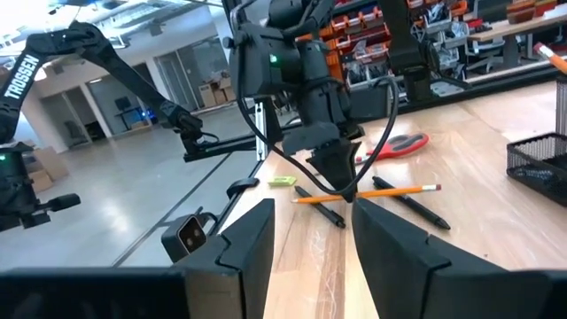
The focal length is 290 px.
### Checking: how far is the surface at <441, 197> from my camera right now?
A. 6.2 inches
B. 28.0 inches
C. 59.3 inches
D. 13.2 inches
D. 13.2 inches

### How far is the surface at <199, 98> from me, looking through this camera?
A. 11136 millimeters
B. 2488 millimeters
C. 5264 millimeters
C. 5264 millimeters

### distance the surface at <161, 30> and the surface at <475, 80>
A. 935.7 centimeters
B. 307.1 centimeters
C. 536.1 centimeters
C. 536.1 centimeters

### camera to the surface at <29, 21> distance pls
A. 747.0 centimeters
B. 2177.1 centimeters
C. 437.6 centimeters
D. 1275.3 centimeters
C. 437.6 centimeters

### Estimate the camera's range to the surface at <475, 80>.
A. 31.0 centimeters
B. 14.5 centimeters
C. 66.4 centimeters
C. 66.4 centimeters

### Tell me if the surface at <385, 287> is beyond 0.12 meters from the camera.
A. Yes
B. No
B. No

